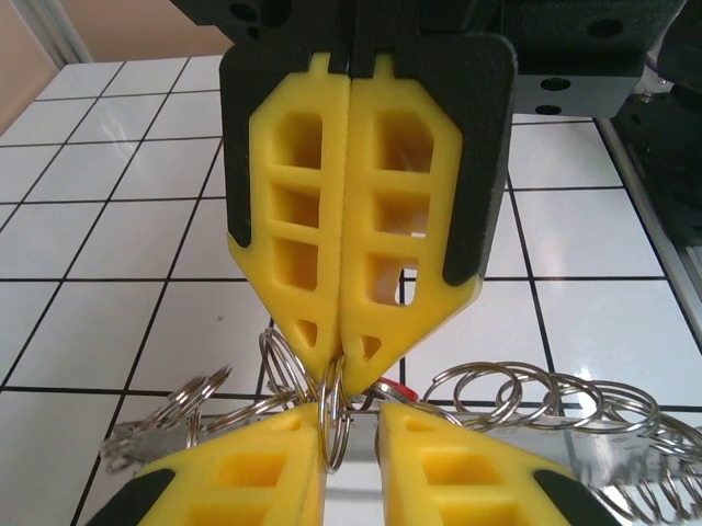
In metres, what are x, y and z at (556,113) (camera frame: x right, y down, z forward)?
(0.057, -0.041, 0.117)

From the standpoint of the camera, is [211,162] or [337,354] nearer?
[337,354]

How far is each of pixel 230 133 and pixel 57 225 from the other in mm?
437

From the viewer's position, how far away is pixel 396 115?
0.074 metres

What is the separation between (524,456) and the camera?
2.69 inches

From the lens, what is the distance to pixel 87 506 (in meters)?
0.268

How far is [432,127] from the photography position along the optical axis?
0.071m

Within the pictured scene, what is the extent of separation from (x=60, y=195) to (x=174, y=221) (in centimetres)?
14.9

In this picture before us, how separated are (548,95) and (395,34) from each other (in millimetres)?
59

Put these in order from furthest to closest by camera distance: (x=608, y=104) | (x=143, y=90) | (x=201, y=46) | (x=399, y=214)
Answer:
(x=201, y=46) > (x=143, y=90) > (x=608, y=104) > (x=399, y=214)

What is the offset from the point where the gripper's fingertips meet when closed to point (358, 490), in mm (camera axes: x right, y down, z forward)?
(4, 101, 165)

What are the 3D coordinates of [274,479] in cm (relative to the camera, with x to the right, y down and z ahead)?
(-1.3, 3.6, 7.3)

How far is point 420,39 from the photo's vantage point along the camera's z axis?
68 millimetres

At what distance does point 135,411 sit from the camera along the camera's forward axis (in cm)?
30.3

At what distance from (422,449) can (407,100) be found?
0.058m

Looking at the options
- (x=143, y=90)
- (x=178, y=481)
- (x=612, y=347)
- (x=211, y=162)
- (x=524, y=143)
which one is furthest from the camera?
(x=143, y=90)

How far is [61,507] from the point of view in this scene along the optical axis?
26.9 centimetres

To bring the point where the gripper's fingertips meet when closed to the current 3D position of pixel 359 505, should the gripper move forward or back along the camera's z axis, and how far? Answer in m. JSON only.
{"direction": "forward", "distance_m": 0.160}

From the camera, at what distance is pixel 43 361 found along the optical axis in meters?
0.335

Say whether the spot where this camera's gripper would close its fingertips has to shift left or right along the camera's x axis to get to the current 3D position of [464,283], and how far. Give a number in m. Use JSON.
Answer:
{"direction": "right", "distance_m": 0.019}

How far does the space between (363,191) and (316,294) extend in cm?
2.3

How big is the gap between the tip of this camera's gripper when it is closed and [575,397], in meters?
0.242

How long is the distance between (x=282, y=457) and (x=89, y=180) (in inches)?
19.61

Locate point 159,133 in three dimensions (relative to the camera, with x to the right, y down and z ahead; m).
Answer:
(-0.224, -0.157, 0.511)

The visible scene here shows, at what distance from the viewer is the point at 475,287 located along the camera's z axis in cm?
7.6

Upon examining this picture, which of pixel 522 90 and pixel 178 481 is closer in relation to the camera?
pixel 178 481

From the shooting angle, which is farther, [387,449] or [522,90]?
[522,90]
